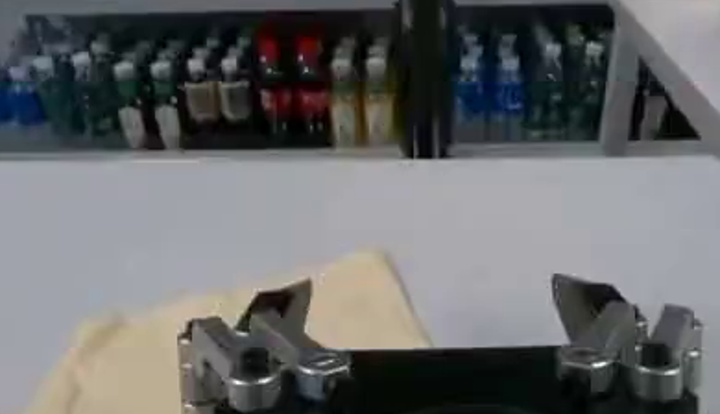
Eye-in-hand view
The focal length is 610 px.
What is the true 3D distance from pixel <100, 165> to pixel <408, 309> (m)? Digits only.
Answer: 0.27
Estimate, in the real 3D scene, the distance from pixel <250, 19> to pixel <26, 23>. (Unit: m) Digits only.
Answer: 0.56
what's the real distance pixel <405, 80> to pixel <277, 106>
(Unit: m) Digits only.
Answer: 0.26
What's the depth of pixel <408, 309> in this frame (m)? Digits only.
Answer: 0.32
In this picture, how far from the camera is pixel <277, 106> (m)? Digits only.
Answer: 1.24
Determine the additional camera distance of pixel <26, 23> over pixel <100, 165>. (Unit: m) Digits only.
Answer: 1.03
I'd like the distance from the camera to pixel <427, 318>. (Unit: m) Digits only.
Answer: 0.31
